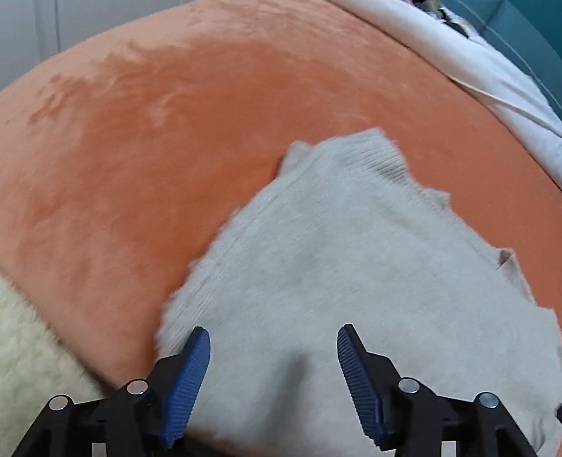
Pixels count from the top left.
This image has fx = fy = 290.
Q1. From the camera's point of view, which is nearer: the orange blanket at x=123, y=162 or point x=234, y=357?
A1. point x=234, y=357

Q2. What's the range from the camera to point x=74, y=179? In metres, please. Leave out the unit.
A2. 0.169

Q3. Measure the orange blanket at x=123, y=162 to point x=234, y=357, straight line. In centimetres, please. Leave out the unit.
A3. 16.0

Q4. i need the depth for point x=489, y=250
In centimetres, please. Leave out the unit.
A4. 29.0

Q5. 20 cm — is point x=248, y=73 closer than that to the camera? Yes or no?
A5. no

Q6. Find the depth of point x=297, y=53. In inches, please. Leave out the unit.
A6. 15.1

